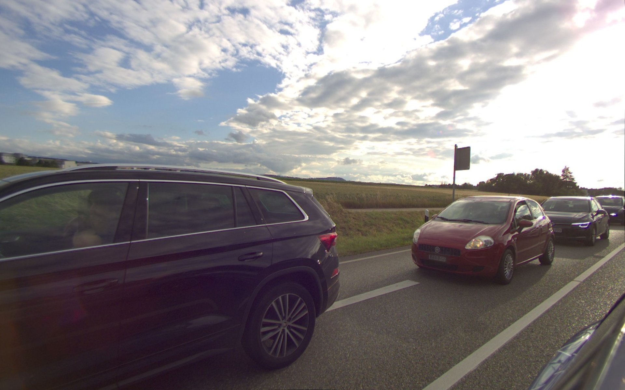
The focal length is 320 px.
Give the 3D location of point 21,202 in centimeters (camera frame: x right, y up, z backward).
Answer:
(-159, -6, -179)

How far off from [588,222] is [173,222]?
1180 cm

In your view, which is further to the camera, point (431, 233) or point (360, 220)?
point (360, 220)

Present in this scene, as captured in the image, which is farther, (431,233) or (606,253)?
(606,253)

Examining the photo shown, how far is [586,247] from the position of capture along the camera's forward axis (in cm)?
905

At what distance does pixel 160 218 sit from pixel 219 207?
0.81 meters

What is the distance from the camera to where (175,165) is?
2550mm

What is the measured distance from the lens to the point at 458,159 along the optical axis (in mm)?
15063

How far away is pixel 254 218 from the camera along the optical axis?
275 centimetres

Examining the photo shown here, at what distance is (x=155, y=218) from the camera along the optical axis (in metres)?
2.11

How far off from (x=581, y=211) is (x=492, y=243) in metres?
7.53

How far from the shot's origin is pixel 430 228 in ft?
20.1

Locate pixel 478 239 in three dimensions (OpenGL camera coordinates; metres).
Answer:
(2.83, -0.77, -5.40)

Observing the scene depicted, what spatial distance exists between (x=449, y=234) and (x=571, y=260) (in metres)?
3.93

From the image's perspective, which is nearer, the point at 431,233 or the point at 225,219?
the point at 225,219

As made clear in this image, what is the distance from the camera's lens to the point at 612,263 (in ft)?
23.1

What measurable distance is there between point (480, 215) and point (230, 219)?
6416 millimetres

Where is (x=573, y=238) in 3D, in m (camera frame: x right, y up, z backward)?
(7.89, -1.34, -9.62)

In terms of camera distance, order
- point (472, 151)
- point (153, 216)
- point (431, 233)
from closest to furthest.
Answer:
point (153, 216) → point (431, 233) → point (472, 151)

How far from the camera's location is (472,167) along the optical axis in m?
14.5

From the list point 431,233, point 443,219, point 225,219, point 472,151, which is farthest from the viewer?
point 472,151

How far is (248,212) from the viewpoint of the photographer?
274 centimetres

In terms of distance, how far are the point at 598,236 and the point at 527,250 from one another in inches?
233
